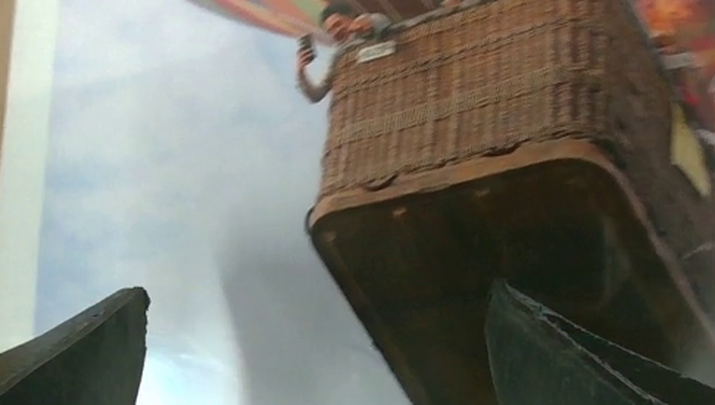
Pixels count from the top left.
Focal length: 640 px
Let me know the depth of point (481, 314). Approximately 15.7 centimetres.
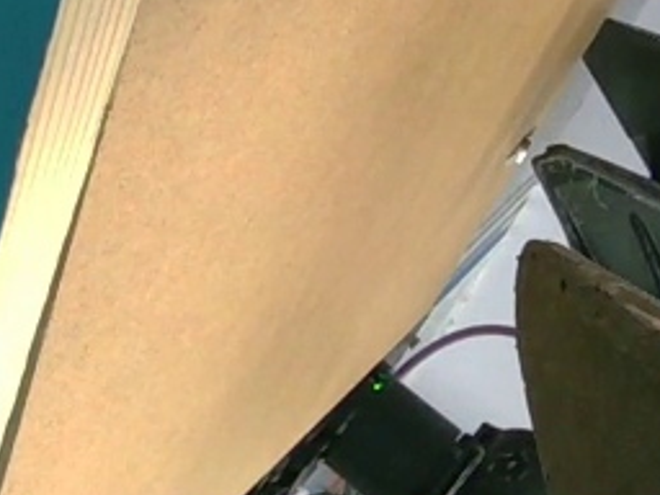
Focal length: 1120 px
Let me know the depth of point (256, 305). Approximately 28.1 centimetres.
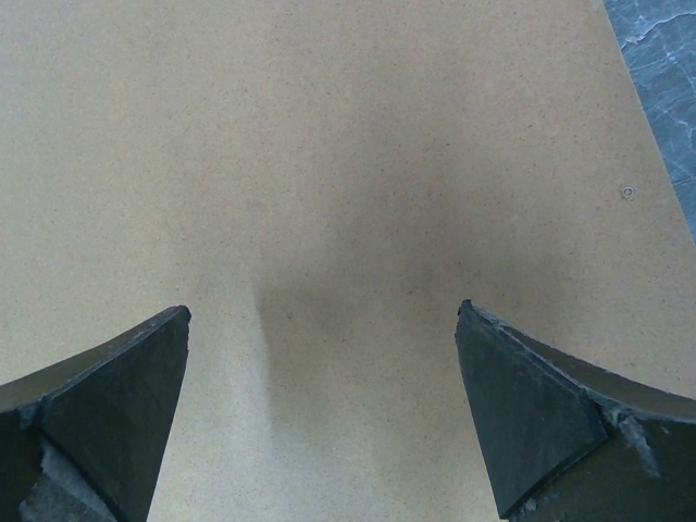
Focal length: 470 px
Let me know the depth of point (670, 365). Approximately 15.7 centimetres.
